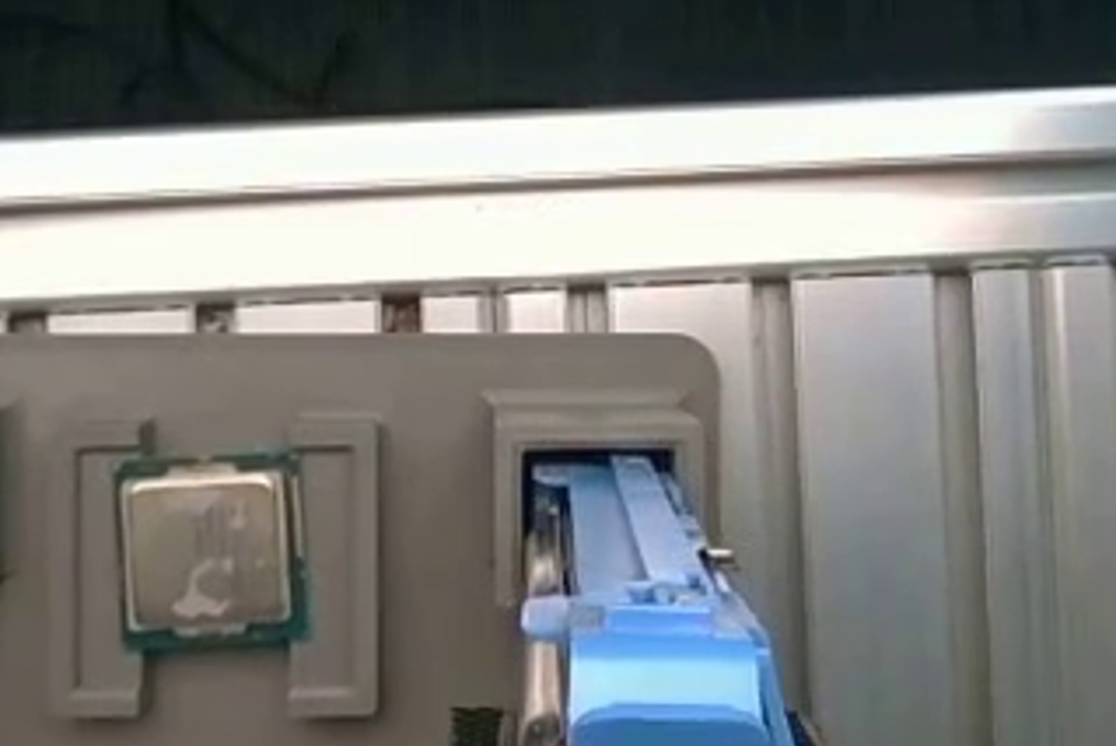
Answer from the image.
[request] the depth at the processor chip?
[reply] About 27.4cm
[request] the processor chip, width
[reply] About 3.5cm
